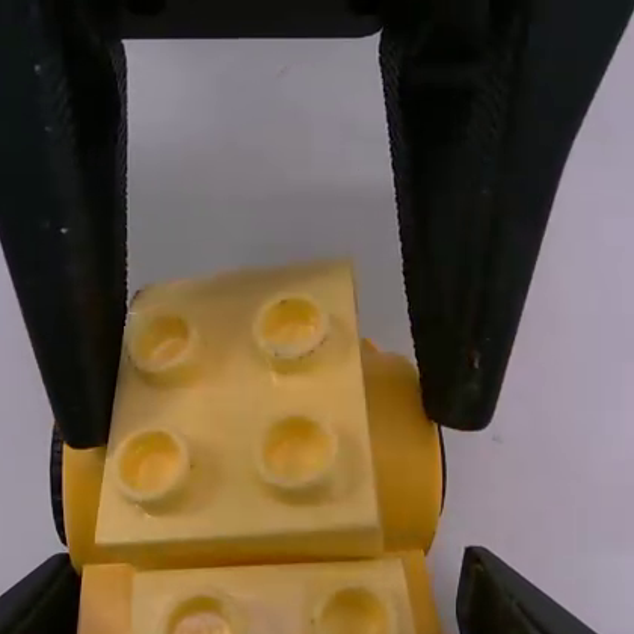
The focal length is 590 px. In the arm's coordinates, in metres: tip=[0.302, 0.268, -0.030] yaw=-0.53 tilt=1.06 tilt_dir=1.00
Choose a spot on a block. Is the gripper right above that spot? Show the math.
Block: pixel (240, 464)
Going straight down, the gripper lands at: (268, 586)
Error right in the image ≈ -0.006 m
Error up in the image ≈ 0.005 m
Image right, in the arm's axes = (cos(yaw), sin(yaw)) = (cos(-0.53), sin(-0.53)) = (0.863, -0.506)
Image up, in the arm's axes = (-sin(yaw), cos(yaw)) = (0.506, 0.863)
Move = error right × image right + error up × image up = -0.006 × (0.863, -0.506) + 0.005 × (0.506, 0.863) = (-0.003, 0.007) m
Target = tip + move = (0.302, 0.268) + (-0.003, 0.007) = (0.299, 0.275) m
Length of the move = √((-0.003)² + 0.007²) = 0.008 m
Lined up (within 0.02 m)? 0.008 < 0.02, so yes
